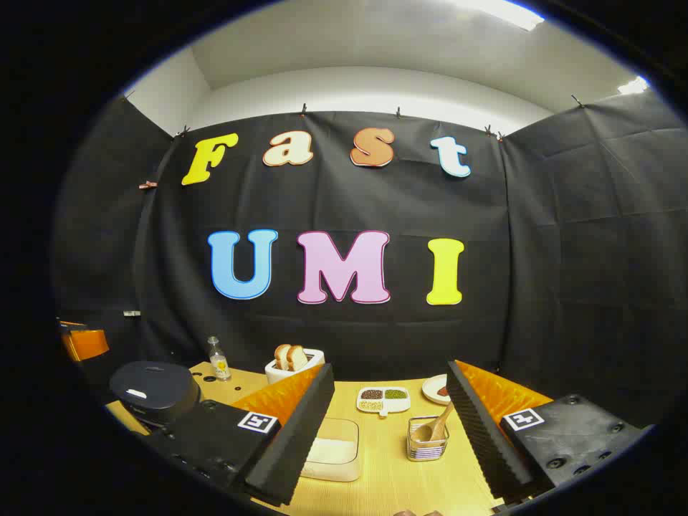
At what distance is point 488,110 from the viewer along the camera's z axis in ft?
3.95

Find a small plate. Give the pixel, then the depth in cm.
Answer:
[436, 389], 57.6 cm

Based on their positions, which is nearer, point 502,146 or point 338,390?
point 338,390

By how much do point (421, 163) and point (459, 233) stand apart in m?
0.43

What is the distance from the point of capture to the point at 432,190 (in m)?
0.96

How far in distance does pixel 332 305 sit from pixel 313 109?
1.24 m

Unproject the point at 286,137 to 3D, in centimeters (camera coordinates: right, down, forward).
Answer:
(-31.4, -66.0, 96.5)

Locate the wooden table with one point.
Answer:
[388, 488]

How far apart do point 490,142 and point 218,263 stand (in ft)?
5.58

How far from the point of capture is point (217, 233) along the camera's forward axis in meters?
0.89

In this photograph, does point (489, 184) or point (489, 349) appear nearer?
point (489, 349)

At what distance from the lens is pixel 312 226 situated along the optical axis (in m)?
0.90

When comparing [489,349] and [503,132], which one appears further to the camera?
[503,132]

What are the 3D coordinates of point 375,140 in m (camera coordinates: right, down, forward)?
(0.125, -0.663, 0.995)

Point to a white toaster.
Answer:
(281,375)

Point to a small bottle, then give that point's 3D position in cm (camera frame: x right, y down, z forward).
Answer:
(218,358), at (-45.6, 37.7, 63.5)

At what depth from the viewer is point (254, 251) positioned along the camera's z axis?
881 mm

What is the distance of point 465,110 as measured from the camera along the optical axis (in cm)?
121.3

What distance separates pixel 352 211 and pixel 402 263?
31.2 cm

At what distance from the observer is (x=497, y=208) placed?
3.184ft

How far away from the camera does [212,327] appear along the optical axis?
0.83m

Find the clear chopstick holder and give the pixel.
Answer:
[427, 438]
